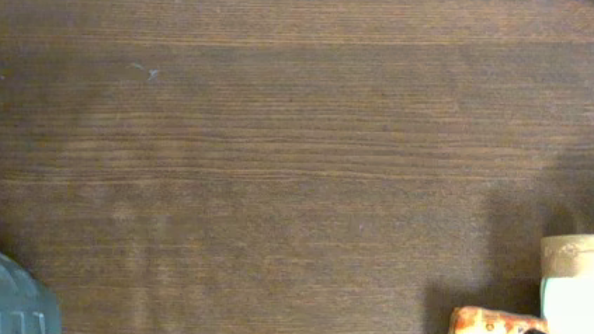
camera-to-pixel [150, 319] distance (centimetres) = 29.3
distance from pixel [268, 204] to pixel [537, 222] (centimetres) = 18.4
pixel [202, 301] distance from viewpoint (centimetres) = 29.6
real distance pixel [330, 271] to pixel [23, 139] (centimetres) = 24.1
